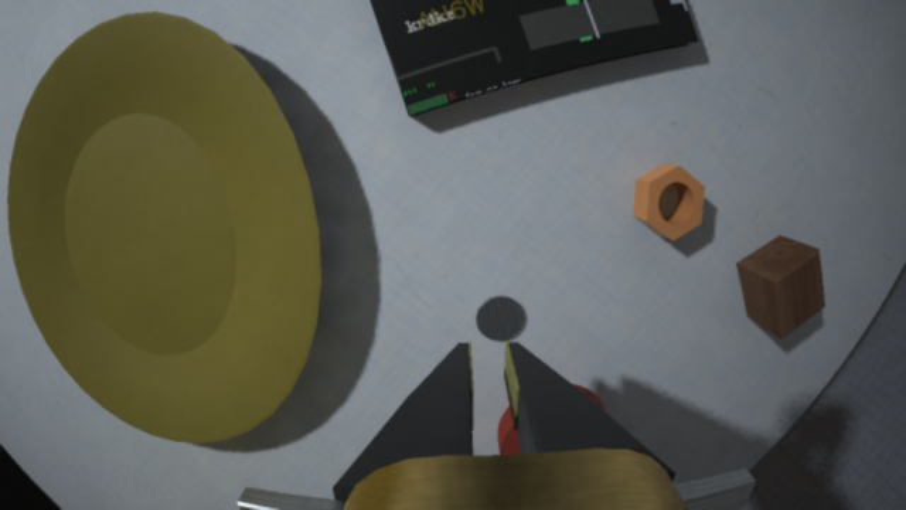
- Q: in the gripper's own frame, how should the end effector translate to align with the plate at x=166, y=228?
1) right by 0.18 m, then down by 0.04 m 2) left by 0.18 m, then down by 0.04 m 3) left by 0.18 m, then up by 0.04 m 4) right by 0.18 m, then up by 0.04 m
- 3
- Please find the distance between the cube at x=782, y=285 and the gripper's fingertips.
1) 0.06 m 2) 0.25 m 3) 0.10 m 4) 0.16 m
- 4
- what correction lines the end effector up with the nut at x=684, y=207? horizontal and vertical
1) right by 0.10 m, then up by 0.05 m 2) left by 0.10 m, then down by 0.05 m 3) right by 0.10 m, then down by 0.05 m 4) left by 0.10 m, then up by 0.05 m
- 1
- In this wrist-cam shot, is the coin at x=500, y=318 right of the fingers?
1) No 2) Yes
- 2
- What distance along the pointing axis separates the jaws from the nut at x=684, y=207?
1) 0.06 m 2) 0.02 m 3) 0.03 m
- 1
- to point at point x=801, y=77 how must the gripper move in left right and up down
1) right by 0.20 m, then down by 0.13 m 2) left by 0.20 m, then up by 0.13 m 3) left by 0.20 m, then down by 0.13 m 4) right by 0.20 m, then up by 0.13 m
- 4
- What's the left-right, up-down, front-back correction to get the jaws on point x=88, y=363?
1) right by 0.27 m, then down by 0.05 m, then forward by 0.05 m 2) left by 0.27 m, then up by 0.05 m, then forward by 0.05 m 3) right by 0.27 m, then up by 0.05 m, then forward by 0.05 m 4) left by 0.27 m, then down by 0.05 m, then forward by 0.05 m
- 4
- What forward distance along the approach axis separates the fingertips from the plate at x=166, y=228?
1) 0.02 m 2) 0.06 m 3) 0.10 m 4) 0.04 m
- 2
